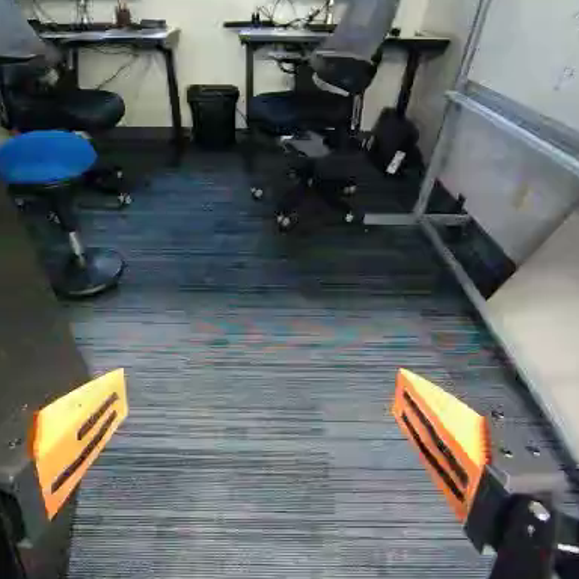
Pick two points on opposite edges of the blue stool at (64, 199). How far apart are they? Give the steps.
Actual size ≈ 58.7 cm
Opposite edges: (33, 132), (105, 288)
Size in pixels = sqrt((105 - 33)^2 + (288 - 132)^2) = 172 px
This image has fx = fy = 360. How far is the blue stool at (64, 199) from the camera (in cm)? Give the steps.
Distance from the camera = focal length * actual size / size in pixels = 360 * 58.7 / 172 = 122.9 cm
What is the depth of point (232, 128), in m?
2.722
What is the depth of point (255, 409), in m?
1.096
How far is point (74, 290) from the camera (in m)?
1.397
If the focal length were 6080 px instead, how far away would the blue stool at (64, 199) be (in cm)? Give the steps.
Distance from the camera = focal length * actual size / size in pixels = 6080 * 58.7 / 172 = 2075.0 cm
